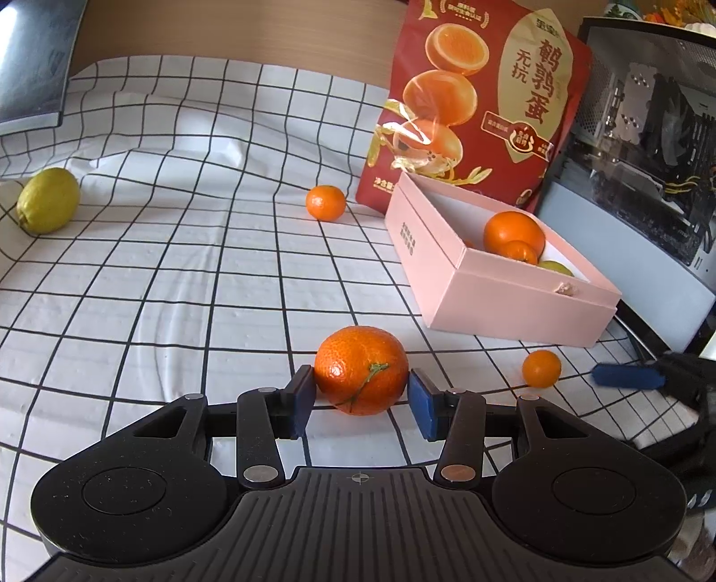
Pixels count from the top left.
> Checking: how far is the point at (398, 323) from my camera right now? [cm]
23.4 centimeters
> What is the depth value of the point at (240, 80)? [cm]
34.5 centimeters
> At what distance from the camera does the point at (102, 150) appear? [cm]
28.0 centimeters
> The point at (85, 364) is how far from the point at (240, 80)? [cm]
37.8 centimeters
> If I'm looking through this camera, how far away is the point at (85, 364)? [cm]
13.0 centimeters
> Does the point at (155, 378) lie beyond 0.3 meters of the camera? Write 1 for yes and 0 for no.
0
